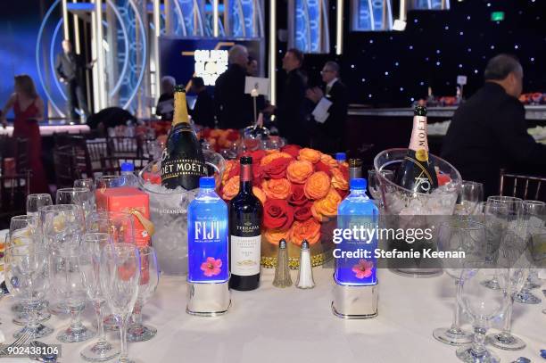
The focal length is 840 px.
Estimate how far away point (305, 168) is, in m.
1.93
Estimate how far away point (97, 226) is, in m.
1.69
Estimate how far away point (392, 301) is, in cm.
178.1
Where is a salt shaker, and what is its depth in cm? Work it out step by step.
Location: (305, 268)
Endpoints: (305, 240), (305, 288)
Span in the image = 288 − 240 = 48 px
Physical span ≈ 10.7 cm
Distance = focal length × physical span ÷ span in the image = 840 × 10.7 ÷ 48 = 187.2 cm
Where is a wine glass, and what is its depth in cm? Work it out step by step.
Location: (452, 268)
Endpoints: (451, 344), (463, 220)
Span in the image = √((463 − 451)² + (344 − 220)²) = 125 px
Physical span ≈ 23.5 cm
Distance = focal length × physical span ÷ span in the image = 840 × 23.5 ÷ 125 = 157.9 cm
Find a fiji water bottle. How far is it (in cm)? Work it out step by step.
Location: (356, 238)
Endpoints: (353, 285), (359, 178)
Span in the image = √((359 − 353)² + (285 − 178)²) = 107 px
Physical span ≈ 21.4 cm
Distance = focal length × physical span ÷ span in the image = 840 × 21.4 ÷ 107 = 168.0 cm
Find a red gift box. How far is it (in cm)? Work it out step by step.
Location: (128, 206)
Endpoints: (108, 188), (152, 233)
Span in the image = √((152 − 108)² + (233 − 188)²) = 63 px
Physical span ≈ 13.5 cm
Distance = focal length × physical span ÷ span in the image = 840 × 13.5 ÷ 63 = 180.0 cm
